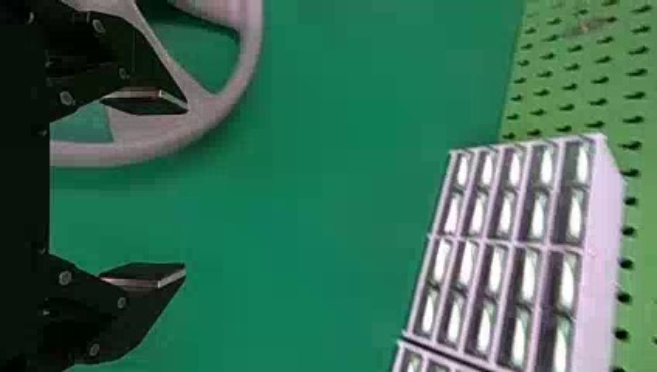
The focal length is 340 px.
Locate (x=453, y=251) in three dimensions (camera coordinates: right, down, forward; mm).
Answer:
(190, 97, 515)

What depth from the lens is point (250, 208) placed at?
14.71 inches

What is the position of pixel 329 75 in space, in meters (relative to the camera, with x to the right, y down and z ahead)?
(-0.001, -0.153, 0.450)

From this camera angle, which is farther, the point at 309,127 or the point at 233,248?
the point at 309,127

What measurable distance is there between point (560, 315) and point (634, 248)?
0.699ft

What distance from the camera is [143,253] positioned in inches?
12.02

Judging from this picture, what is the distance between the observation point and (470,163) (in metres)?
0.564

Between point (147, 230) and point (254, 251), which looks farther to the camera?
point (254, 251)

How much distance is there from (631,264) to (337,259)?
1.413 ft

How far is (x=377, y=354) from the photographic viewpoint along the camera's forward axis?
0.478 m

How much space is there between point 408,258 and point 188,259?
332mm

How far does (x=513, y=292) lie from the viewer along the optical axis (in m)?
0.432

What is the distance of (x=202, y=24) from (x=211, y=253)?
23.7 centimetres

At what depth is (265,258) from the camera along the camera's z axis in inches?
15.01

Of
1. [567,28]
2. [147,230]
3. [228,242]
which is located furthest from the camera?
[567,28]

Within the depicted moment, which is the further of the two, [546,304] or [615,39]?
[615,39]

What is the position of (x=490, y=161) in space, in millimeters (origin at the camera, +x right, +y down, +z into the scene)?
(259, -44, 538)

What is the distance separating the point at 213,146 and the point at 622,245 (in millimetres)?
588

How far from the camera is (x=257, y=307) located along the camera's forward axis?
0.371 metres

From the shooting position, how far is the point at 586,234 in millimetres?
401

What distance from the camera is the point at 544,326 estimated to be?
38.8 centimetres

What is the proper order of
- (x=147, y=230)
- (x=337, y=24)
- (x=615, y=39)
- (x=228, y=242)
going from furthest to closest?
1. (x=615, y=39)
2. (x=337, y=24)
3. (x=228, y=242)
4. (x=147, y=230)

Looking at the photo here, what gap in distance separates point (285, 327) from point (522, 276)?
0.305m
